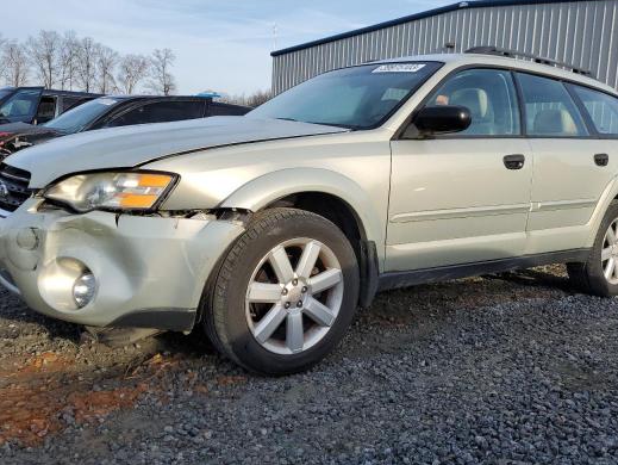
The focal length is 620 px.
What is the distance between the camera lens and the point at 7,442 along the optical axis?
89.5 inches

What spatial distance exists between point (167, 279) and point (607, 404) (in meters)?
2.01

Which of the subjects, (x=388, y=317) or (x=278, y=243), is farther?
(x=388, y=317)

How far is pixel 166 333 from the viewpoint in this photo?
135 inches

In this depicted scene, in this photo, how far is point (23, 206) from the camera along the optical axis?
2740 millimetres

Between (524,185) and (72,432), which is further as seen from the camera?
(524,185)

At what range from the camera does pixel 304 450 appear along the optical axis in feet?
7.57

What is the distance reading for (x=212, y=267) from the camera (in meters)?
2.69

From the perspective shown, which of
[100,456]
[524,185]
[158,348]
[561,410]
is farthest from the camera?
[524,185]

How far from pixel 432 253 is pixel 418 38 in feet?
47.9

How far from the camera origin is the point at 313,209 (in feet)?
10.5

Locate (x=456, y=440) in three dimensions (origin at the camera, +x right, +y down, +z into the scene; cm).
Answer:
(57, 80, 237)

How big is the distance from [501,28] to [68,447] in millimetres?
14626

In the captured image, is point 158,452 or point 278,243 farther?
point 278,243

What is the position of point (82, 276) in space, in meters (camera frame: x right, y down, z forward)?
(-0.96, 0.18, 2.65)

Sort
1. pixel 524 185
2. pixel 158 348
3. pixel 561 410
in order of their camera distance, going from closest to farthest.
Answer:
pixel 561 410
pixel 158 348
pixel 524 185

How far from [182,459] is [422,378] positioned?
4.18 feet

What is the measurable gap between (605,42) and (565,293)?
10301mm

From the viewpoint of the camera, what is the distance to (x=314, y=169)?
2953mm

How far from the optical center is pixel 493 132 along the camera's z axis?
12.5 feet

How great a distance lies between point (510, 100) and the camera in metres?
3.98

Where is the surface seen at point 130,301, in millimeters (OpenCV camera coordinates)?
(-749, 287, 2606)

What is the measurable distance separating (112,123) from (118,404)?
5327 mm
